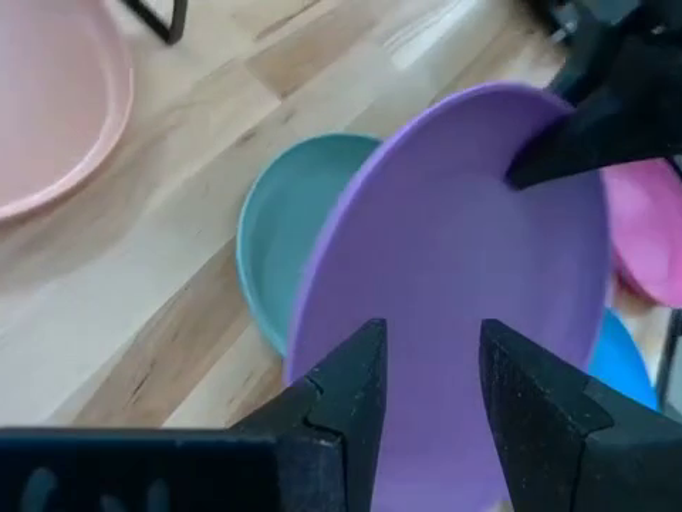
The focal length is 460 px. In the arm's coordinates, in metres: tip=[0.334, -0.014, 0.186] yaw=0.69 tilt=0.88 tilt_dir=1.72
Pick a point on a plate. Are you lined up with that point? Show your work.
Plate: at (466, 270)
Where the gripper would land if lowered vertically: (239, 398)
Gap right in the picture ≈ 0.067 m
Gap up in the picture ≈ 0.051 m
Picture right, in the arm's axes = (cos(yaw), sin(yaw)) = (cos(0.69), sin(0.69)) = (0.771, 0.637)
Picture up, in the arm's axes = (-sin(yaw), cos(yaw)) = (-0.637, 0.771)
Move = gap right * picture right + gap up * picture up = 0.067 * (0.771, 0.637) + 0.051 * (-0.637, 0.771) = (0.019, 0.082) m
New position = tip + move = (0.334, -0.014) + (0.019, 0.082) = (0.353, 0.068) m
Distance to move = sqrt(0.019^2 + 0.082^2) = 0.084 m
Lined up (within 0.02 m)? 0.084 >= 0.02, so no
